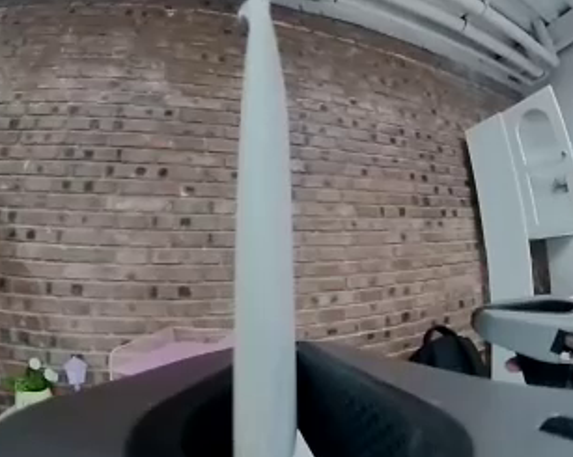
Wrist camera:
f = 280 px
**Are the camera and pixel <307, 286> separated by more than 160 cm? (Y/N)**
N

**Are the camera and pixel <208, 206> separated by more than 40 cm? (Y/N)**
Y

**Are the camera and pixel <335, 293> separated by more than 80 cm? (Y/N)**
Y

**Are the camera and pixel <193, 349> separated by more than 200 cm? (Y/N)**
N

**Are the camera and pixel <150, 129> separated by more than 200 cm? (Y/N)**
N

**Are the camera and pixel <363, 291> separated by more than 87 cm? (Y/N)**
Y

